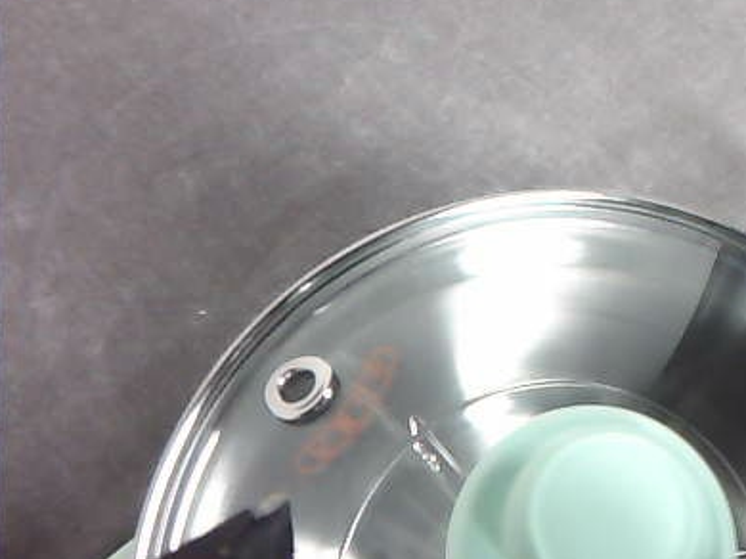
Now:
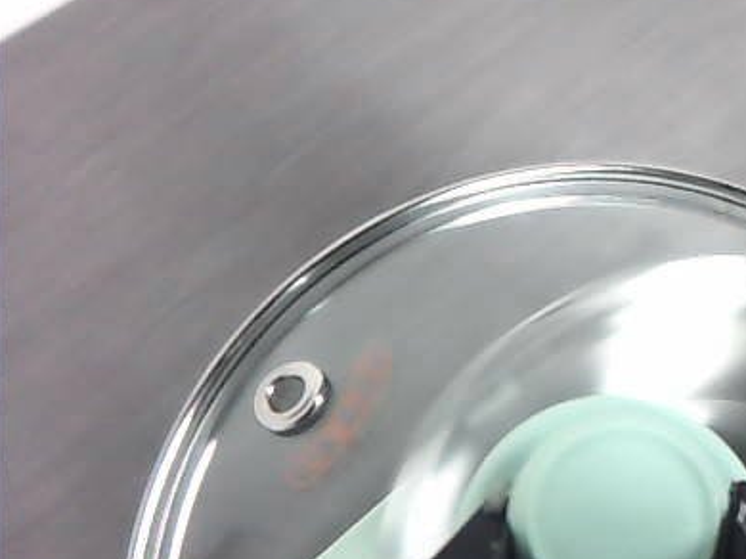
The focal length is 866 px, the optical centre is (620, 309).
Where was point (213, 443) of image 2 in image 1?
moved
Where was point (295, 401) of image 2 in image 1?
moved
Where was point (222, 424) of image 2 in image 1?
moved
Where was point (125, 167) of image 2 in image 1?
out of view
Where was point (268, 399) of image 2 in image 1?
moved
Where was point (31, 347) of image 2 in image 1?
out of view
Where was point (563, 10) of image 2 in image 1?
out of view
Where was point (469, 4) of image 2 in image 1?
out of view
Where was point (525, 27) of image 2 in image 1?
out of view
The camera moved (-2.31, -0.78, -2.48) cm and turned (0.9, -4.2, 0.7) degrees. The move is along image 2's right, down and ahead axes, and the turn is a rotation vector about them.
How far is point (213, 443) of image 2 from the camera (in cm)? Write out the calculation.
In image 1: it moved, so can't triangulate
Depth by eye ≈ 15.2 cm
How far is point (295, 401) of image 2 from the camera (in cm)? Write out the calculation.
In image 1: it moved, so can't triangulate
Depth by eye ≈ 15.6 cm
